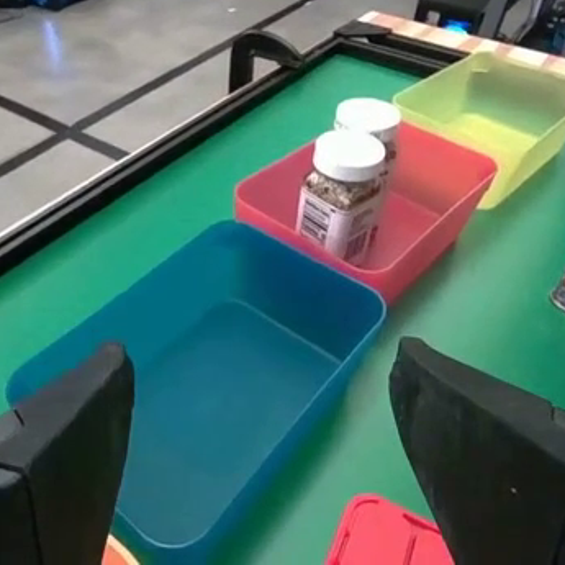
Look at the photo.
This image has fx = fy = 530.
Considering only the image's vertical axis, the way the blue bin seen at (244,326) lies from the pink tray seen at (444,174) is down.
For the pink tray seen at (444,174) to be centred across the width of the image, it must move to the left.
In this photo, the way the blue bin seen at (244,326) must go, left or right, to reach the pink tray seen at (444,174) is right.
